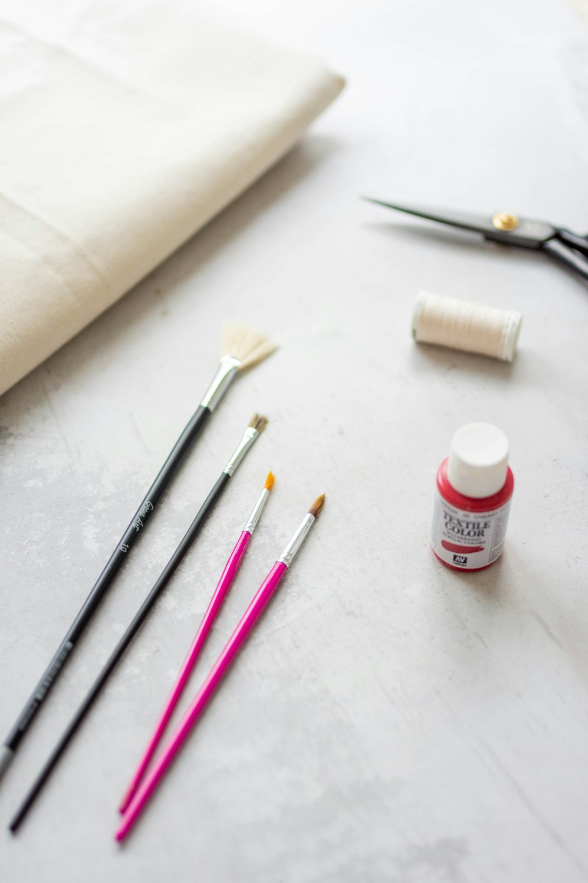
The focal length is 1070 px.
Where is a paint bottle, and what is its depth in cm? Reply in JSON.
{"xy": [473, 499], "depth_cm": 42.2}
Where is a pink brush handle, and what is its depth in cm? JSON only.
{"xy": [188, 660], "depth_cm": 43.9}
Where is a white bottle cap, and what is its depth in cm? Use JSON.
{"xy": [478, 460], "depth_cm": 40.8}
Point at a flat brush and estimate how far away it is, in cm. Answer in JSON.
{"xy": [144, 612], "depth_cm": 45.3}
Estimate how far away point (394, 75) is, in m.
0.69
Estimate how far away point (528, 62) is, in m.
0.68
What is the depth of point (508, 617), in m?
0.45
